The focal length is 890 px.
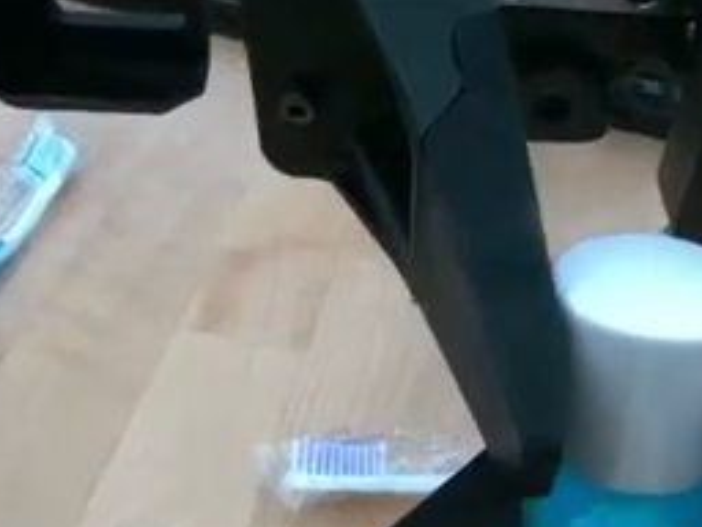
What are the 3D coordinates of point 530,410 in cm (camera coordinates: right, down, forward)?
(1.7, 1.4, 8.2)

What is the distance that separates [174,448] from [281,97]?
0.185 meters

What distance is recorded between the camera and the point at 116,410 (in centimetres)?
30.4

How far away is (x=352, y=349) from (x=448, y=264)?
0.247m

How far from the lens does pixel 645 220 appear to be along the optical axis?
0.429 m

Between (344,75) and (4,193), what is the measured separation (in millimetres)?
288

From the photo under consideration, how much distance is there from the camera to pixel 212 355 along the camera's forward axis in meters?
0.327

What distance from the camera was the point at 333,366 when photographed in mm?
329

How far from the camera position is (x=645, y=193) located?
45.0 cm

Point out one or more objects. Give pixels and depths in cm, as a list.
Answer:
- white cap (656, 325): 8.2 cm

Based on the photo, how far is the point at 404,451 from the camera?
296 millimetres

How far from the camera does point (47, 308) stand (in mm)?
338

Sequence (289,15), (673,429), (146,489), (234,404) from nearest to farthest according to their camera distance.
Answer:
(673,429), (289,15), (146,489), (234,404)

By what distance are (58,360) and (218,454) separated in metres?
0.066

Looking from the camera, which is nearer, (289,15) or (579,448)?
(579,448)

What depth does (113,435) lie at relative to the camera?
0.970 feet

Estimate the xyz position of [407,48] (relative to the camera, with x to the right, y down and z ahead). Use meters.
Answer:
(0.006, -0.023, 0.098)

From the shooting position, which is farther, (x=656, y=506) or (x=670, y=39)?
(x=670, y=39)
